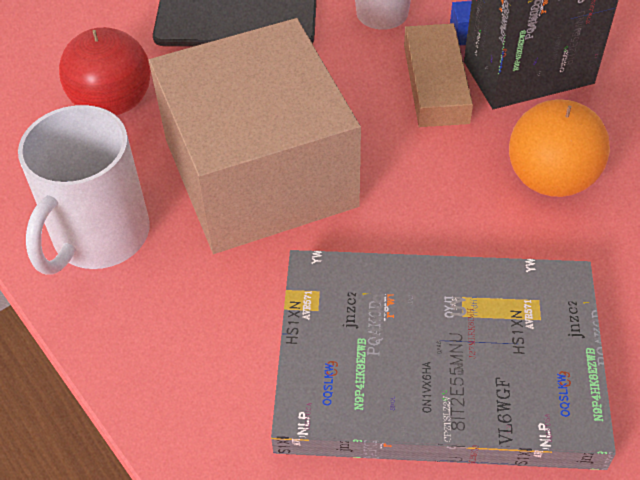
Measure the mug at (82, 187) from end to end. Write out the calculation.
Actual size ≈ 12.1 cm
Endpoints: (72, 106), (92, 268)
Size in pixels = sqrt((92 - 72)^2 + (268 - 106)^2) = 163 px
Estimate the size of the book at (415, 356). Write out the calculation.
Actual size ≈ 21.4 cm
Endpoints: (280, 350), (603, 366)
Size in pixels = sqrt((603 - 280)^2 + (366 - 350)^2) = 323 px
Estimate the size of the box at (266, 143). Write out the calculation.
Actual size ≈ 15.4 cm
Endpoints: (231, 36), (294, 227)
Size in pixels = sqrt((294 - 231)^2 + (227 - 36)^2) = 201 px
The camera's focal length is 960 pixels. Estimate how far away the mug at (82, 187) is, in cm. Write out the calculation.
Depth = focal length * actual size / size in pixels = 960 * 12.1 / 163 = 71.3 cm
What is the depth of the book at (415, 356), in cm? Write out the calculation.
Depth = focal length * actual size / size in pixels = 960 * 21.4 / 323 = 63.6 cm
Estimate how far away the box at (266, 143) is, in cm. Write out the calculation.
Depth = focal length * actual size / size in pixels = 960 * 15.4 / 201 = 73.6 cm
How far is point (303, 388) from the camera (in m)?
0.631
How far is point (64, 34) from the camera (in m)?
0.884
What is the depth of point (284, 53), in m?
0.727
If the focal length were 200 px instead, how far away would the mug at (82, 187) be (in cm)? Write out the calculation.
Depth = focal length * actual size / size in pixels = 200 * 12.1 / 163 = 14.8 cm
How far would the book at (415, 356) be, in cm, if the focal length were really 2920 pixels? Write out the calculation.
Depth = focal length * actual size / size in pixels = 2920 * 21.4 / 323 = 193.5 cm
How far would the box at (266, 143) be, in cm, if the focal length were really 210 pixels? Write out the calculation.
Depth = focal length * actual size / size in pixels = 210 * 15.4 / 201 = 16.1 cm
